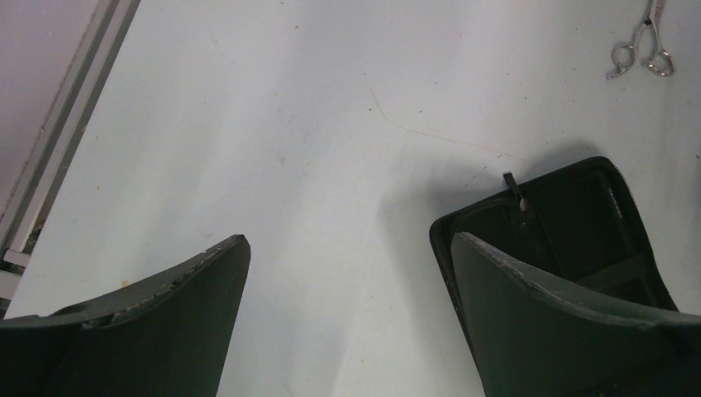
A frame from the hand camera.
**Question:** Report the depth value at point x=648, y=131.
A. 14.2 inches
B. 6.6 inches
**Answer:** A

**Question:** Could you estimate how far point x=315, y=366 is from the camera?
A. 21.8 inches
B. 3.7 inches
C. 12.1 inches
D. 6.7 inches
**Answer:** C

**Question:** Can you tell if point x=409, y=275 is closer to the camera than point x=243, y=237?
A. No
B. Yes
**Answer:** A

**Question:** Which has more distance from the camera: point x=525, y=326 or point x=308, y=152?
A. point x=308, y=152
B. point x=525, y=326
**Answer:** A

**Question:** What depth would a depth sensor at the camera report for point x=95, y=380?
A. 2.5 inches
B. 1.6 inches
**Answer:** A

